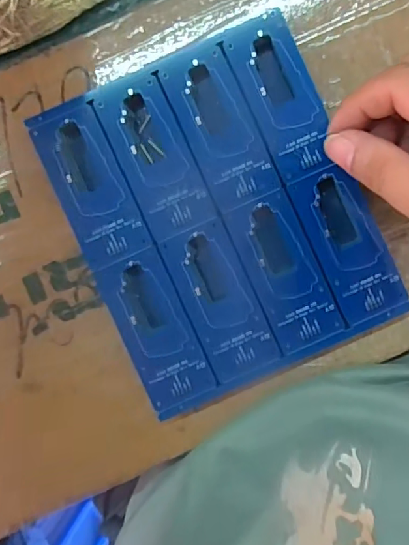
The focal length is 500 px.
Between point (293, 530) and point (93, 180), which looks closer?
point (293, 530)

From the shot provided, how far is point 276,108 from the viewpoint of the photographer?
0.28 meters

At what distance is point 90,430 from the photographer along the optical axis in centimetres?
34.7

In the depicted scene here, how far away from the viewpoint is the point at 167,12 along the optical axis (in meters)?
0.30

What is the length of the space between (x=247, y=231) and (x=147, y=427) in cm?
14.2

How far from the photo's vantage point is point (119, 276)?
1.003 feet

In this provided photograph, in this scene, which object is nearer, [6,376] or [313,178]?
[313,178]

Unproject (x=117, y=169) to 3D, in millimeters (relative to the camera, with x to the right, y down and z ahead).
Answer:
(-50, -62, 296)

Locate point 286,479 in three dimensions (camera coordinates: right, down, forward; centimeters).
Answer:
(4.4, 10.5, 27.8)

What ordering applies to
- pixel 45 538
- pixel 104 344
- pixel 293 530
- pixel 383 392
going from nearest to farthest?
pixel 293 530 → pixel 383 392 → pixel 104 344 → pixel 45 538

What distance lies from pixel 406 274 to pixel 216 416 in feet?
0.48

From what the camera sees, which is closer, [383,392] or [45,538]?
[383,392]

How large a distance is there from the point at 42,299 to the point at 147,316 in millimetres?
72

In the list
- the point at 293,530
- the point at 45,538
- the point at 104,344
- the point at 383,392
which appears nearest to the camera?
the point at 293,530

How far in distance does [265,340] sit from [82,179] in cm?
14.2

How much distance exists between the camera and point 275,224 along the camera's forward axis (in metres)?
0.29

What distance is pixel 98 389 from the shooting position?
341mm

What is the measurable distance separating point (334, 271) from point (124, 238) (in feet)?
0.41

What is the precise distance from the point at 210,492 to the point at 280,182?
7.12 inches

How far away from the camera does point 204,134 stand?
0.28 metres

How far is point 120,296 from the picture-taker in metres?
0.31

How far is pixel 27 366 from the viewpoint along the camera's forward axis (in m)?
0.34

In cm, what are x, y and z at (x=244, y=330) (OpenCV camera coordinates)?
(2.5, 3.2, 30.2)
